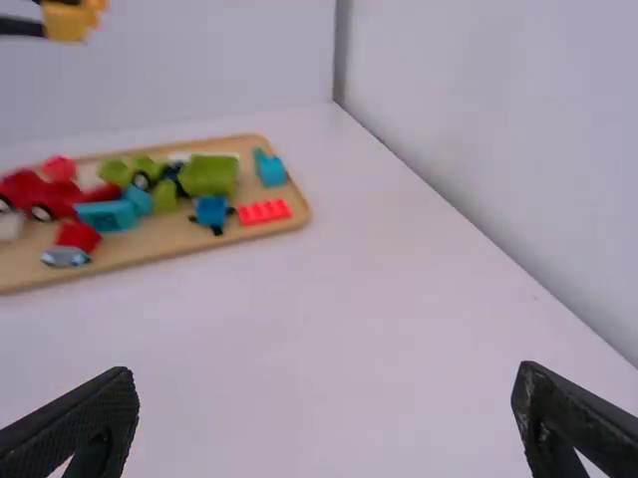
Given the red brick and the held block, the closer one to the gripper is the held block.
